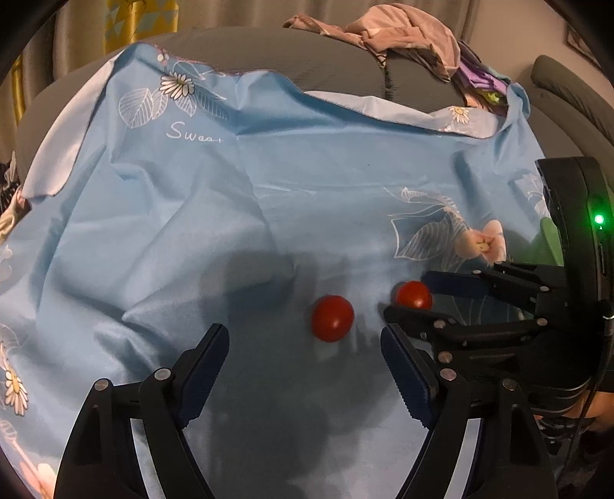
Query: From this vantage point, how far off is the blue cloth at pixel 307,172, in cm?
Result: Maybe 25.5 centimeters.
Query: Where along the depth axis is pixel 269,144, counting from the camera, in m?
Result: Approximately 0.297 meters.
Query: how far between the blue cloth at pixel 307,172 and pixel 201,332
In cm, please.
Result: About 20.3 centimeters, straight-line.
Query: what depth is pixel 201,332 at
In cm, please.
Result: 12.7 centimeters or so.
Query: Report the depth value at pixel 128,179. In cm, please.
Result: 20.1 centimeters, roughly.
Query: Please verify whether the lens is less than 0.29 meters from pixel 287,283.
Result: yes
